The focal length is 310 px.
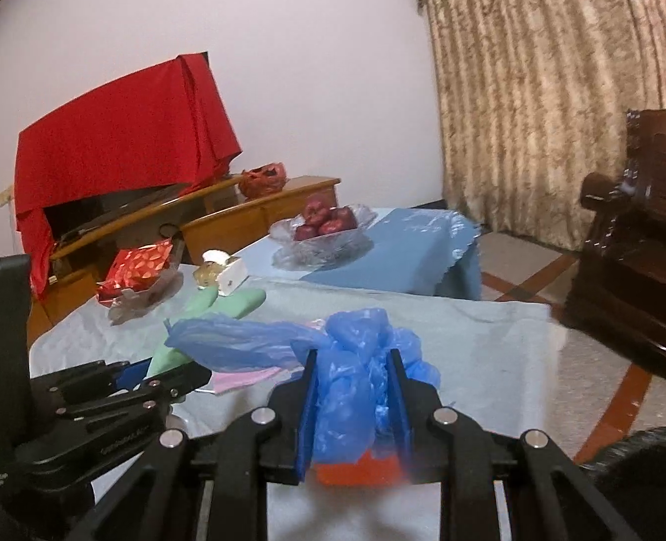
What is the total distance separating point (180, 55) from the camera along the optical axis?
1.037 meters

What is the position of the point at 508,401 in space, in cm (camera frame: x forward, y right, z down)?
(24.7, 17.5, 13.0)

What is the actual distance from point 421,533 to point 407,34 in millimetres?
2696

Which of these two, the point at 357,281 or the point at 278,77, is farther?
the point at 278,77

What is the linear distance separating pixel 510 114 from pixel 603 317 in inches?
58.97

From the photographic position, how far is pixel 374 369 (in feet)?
0.400

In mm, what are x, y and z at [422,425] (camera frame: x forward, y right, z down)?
(73, 24, 43)

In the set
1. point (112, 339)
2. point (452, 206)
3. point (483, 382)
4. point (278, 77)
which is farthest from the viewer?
point (452, 206)

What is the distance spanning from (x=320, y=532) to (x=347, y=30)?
2.394 meters

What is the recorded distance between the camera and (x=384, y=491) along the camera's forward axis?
21.4 cm

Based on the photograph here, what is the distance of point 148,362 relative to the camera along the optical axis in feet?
0.584

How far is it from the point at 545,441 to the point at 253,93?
6.392ft

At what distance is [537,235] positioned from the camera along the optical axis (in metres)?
1.751

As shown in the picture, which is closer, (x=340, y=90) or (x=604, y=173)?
(x=604, y=173)

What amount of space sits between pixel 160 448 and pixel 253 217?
138.9 cm

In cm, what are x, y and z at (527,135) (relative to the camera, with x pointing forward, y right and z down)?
(156.4, 125.7, -91.5)

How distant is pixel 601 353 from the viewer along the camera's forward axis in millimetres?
773

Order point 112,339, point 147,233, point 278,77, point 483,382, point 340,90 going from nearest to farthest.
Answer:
point 483,382, point 112,339, point 147,233, point 278,77, point 340,90

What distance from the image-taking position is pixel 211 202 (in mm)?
1311

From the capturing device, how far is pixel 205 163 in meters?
1.201

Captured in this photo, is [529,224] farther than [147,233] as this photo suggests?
Yes

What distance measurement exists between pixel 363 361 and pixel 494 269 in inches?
65.42

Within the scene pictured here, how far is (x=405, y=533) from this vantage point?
0.171 m
